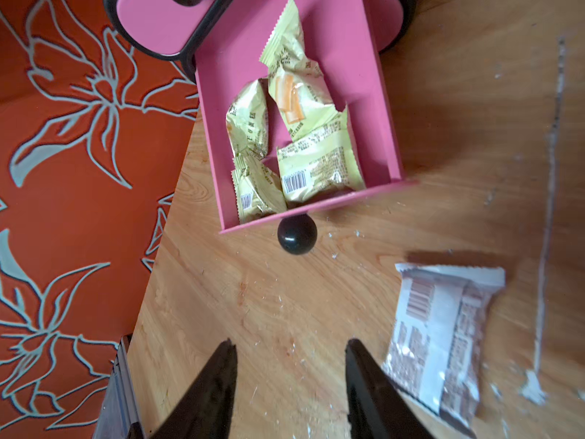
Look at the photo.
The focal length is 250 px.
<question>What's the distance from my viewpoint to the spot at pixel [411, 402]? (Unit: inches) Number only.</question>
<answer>6.0</answer>
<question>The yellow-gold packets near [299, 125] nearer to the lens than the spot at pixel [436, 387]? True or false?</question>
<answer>False</answer>
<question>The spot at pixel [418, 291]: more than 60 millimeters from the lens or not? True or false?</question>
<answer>True</answer>
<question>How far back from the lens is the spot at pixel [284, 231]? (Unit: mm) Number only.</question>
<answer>179</answer>
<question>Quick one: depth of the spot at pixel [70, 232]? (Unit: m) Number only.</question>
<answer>0.480</answer>
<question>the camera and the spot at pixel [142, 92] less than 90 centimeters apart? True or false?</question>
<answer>True</answer>
